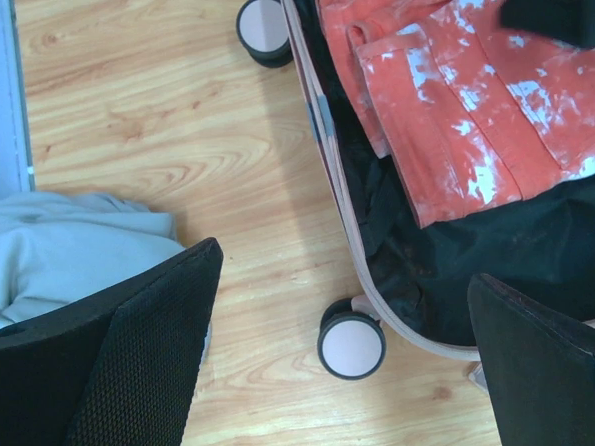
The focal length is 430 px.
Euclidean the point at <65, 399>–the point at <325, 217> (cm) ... 34.3
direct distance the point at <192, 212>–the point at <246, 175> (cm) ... 6.3
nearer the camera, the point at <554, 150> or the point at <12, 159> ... point at <554, 150>
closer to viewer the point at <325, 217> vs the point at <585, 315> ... point at <585, 315>
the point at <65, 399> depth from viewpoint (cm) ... 7.4
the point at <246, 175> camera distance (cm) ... 42.9
